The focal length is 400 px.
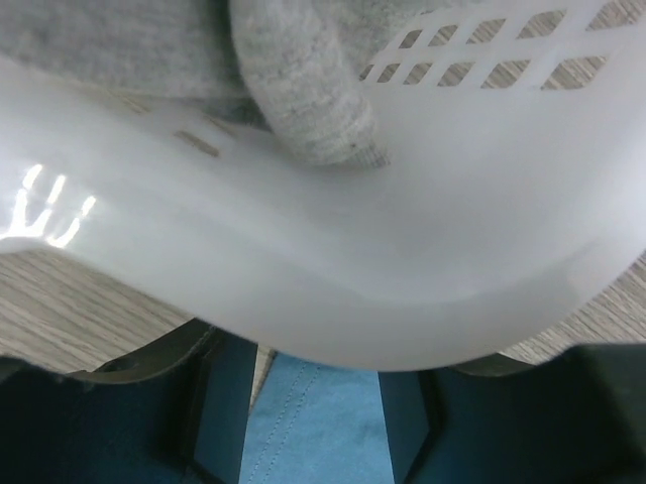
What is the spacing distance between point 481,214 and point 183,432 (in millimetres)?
60

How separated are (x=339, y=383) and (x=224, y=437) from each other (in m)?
0.079

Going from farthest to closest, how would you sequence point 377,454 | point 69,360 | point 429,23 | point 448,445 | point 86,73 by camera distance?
1. point 377,454
2. point 69,360
3. point 429,23
4. point 448,445
5. point 86,73

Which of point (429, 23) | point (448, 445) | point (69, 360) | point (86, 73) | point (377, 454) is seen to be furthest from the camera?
point (377, 454)

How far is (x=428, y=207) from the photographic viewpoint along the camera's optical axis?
0.060 metres

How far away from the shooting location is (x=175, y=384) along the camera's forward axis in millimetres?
63

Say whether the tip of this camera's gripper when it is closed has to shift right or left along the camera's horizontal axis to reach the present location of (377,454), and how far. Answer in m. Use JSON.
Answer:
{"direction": "right", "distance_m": 0.028}

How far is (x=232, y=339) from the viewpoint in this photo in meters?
0.102

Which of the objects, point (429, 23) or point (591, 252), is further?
point (429, 23)

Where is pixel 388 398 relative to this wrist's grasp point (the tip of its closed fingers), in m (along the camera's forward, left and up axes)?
(-0.035, -0.022, -0.027)

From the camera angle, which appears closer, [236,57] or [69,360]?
[236,57]

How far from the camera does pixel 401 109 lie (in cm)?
8.6

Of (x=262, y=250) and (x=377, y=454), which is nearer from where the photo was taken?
(x=262, y=250)

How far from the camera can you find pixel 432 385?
7.1 centimetres

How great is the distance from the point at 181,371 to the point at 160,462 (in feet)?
0.047

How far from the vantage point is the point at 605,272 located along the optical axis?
0.049 meters

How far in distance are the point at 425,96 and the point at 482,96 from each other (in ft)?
0.051

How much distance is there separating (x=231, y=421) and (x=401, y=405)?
1.72 inches

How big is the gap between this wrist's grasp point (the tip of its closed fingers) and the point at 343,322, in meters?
0.102

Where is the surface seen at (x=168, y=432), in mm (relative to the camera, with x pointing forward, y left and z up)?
(60, 24, -29)

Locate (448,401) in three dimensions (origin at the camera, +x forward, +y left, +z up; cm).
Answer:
(6.2, -2.0, -2.5)

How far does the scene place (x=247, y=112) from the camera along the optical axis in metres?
0.066

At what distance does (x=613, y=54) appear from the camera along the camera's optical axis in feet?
0.180

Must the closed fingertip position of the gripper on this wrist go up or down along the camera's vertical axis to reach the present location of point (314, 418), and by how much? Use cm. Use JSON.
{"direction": "down", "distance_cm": 5.7}

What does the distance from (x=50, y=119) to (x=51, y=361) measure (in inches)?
5.68

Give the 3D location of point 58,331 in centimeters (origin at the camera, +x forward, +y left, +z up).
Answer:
(14.4, 9.8, -3.2)

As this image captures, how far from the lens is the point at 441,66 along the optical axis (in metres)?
0.086
